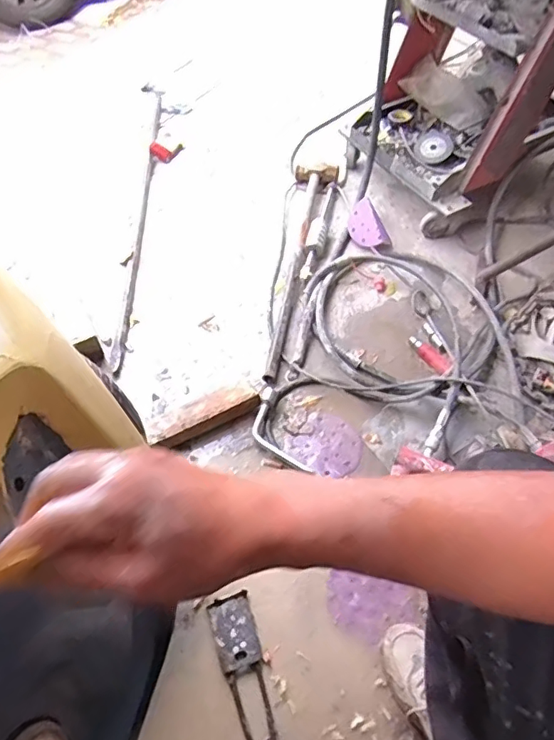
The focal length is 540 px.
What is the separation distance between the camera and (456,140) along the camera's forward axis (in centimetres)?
140.8

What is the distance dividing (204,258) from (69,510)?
1129 mm

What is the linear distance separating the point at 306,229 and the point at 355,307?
0.871 ft

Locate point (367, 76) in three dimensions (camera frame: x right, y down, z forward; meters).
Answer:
(0.284, -0.925, 1.717)

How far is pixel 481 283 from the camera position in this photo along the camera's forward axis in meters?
1.23

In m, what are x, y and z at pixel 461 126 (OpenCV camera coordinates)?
(0.497, -0.654, 1.461)

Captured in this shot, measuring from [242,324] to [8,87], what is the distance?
1941 mm

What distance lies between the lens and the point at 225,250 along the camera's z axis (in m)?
1.38

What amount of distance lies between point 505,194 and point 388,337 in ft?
1.80

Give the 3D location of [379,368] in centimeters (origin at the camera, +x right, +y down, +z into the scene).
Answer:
(21.6, -0.2, 114.0)

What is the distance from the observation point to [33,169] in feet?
6.01

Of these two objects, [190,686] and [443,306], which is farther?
[443,306]

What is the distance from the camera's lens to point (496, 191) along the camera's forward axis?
1371 millimetres

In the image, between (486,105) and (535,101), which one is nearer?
(535,101)

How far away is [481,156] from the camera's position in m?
1.28

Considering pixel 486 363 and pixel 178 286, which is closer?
pixel 486 363

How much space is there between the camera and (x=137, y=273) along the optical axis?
1.33 meters

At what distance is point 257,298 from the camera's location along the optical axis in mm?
1260

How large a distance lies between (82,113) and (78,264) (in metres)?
0.94

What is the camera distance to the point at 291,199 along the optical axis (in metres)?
1.49

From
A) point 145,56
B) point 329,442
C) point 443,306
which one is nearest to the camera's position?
point 329,442

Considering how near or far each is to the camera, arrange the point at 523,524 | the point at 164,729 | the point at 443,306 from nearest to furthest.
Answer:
the point at 523,524 → the point at 164,729 → the point at 443,306

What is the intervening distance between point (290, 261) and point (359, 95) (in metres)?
0.73
